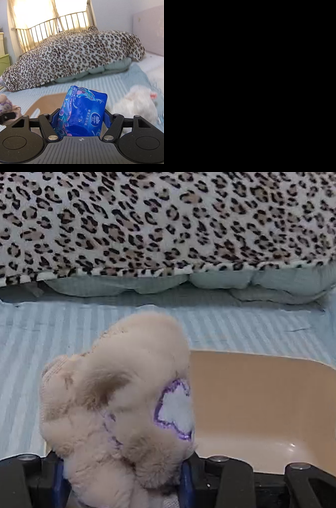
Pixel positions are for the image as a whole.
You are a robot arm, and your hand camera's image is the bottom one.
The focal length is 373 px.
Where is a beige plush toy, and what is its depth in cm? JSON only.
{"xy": [119, 416], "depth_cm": 11.3}
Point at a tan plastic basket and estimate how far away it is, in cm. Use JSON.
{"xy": [288, 426], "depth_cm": 41.4}
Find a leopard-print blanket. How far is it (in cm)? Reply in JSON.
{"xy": [74, 202], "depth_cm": 61.9}
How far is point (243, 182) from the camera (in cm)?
64.2
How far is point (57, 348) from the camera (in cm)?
56.7
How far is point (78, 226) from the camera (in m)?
0.638
